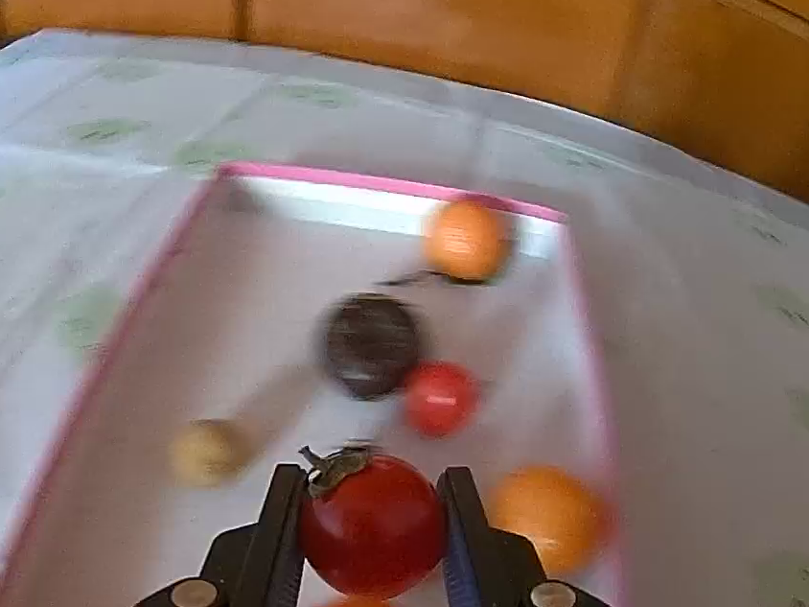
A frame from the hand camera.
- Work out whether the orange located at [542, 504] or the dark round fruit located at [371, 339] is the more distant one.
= dark round fruit
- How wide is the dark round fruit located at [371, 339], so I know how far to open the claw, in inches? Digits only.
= 1.5
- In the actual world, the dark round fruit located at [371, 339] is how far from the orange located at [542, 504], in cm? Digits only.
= 9.1
